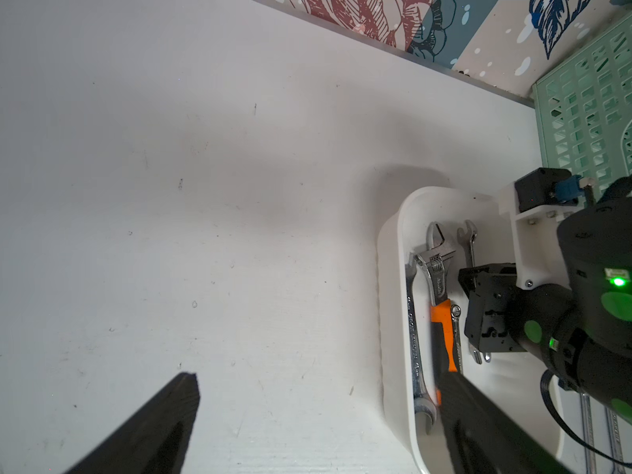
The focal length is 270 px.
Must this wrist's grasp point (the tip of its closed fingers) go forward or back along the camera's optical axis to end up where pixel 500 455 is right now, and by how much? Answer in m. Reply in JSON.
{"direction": "back", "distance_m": 0.031}

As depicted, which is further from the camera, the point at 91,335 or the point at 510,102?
the point at 510,102

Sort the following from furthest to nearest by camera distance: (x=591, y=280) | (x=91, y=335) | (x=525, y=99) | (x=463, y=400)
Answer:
(x=525, y=99), (x=91, y=335), (x=591, y=280), (x=463, y=400)

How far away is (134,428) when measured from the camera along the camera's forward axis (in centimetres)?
6.9

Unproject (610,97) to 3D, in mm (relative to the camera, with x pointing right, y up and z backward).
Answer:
(407, 180, -356)

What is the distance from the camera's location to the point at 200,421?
0.755 ft

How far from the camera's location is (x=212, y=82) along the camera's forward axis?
1.010 feet

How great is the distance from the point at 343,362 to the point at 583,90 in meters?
0.510

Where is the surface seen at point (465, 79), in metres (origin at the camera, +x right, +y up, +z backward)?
(0.254, 0.249, -0.440)

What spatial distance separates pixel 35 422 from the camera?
0.204 m

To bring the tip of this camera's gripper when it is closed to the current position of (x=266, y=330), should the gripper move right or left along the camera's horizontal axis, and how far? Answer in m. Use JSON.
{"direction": "left", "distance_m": 0.050}

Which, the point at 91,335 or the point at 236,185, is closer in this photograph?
the point at 91,335

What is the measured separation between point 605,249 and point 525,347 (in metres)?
0.111

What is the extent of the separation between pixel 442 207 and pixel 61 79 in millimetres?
413

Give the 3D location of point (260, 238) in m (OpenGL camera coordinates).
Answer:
(-0.058, -0.002, -0.279)

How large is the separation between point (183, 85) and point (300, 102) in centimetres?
13.4

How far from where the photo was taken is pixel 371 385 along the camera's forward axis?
27.4 cm

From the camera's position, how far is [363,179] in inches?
12.99

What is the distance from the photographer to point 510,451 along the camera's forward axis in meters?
0.062

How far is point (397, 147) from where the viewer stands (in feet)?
1.169

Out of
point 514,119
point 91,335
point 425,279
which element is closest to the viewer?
point 91,335

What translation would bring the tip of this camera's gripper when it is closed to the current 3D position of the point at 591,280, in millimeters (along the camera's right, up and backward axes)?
(141, 28, -39)

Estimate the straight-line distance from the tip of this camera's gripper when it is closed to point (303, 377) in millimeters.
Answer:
182

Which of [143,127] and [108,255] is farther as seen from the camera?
[143,127]

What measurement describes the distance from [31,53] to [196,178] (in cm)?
19.5

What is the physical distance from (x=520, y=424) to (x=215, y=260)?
0.336m

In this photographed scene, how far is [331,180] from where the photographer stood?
317 millimetres
